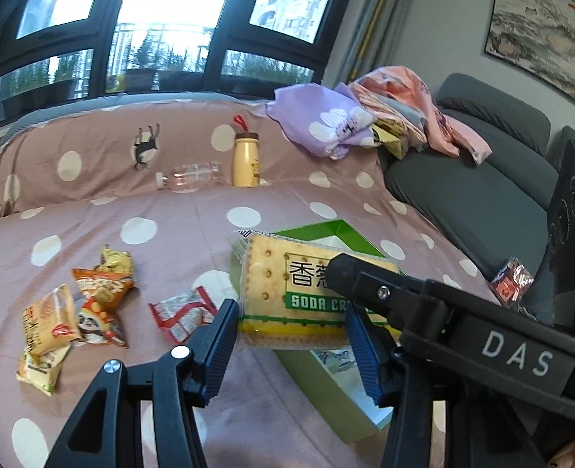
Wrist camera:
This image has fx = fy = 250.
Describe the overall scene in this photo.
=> A black gripper is holding a shiny wrapped package near a green box in a bright room. Colourful packets, a yellow bottle and some crumpled fabric lie on a spotted cover. There are windows behind and dark cushioned seating on the right.
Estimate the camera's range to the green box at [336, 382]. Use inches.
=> 7.0 inches.
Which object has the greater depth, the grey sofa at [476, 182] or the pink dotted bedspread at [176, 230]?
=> The grey sofa.
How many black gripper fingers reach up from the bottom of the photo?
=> Two
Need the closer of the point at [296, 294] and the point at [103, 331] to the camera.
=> The point at [296, 294].
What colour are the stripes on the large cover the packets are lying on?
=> It has pale round spots, not stripes.
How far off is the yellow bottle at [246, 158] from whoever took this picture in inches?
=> 22.9 inches.
